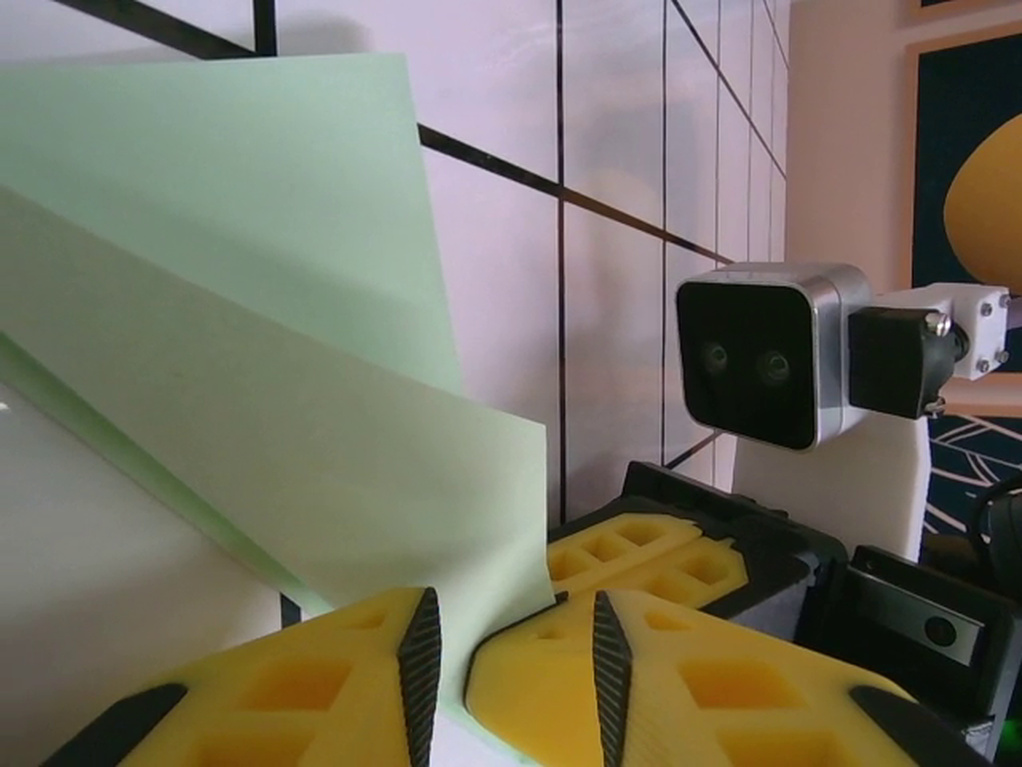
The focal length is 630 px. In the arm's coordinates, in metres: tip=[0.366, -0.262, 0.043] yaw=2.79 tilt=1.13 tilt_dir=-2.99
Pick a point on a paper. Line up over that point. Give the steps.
Paper: at (264, 179)
Going straight down, the gripper lands at: (390, 591)
Offset right in the picture ≈ -0.018 m
Offset up in the picture ≈ 0.065 m
Picture right, in the arm's axes = (cos(yaw), sin(yaw)) = (cos(2.79), sin(2.79)) = (-0.939, 0.344)
Picture up, in the arm's axes = (-sin(yaw), cos(yaw)) = (-0.344, -0.939)
Move = offset right * picture right + offset up * picture up = -0.018 * (-0.939, 0.344) + 0.065 * (-0.344, -0.939) = (-0.005, -0.067) m
Goal = tip + move = (0.366, -0.262) + (-0.005, -0.067) = (0.361, -0.329) m
Length of the move = sqrt((-0.005)^2 + (-0.067)^2) = 0.067 m
Already lined up (within 0.02 m)? 0.067 >= 0.02, so no
